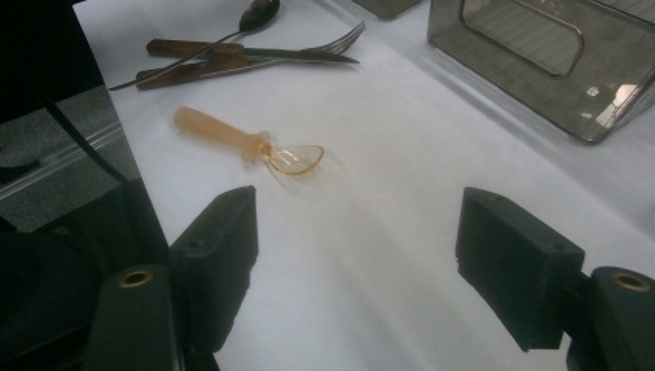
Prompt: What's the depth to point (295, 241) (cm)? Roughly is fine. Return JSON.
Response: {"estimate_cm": 20}

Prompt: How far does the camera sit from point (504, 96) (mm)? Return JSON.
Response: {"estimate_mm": 236}

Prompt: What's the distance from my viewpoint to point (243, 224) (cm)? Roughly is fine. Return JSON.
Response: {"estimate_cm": 9}

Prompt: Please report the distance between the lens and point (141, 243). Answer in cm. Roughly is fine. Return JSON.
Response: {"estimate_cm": 27}

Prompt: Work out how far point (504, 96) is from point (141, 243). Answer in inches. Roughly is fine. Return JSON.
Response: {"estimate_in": 12}

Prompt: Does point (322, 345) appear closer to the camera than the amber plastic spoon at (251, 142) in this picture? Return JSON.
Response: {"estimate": true}

